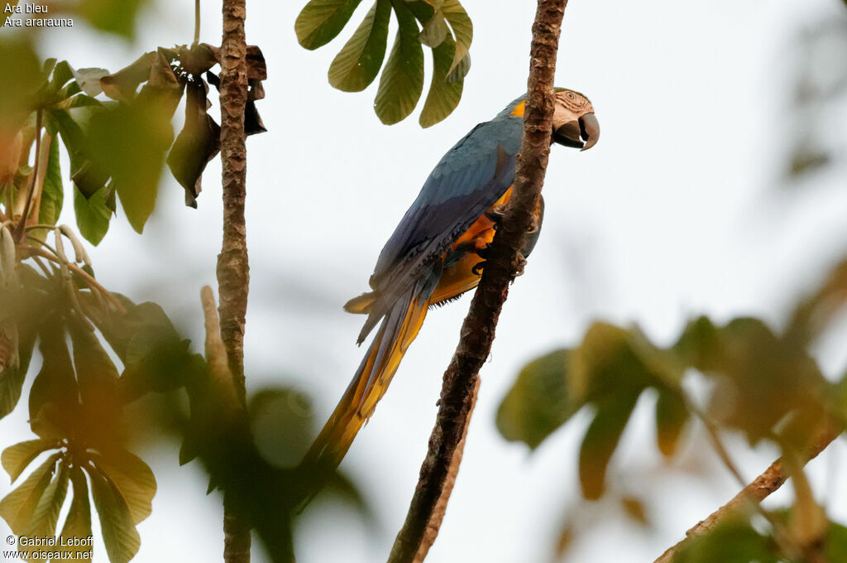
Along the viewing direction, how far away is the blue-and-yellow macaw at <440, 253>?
Approx. 1.97 metres.
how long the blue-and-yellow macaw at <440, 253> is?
Approx. 0.77 metres.
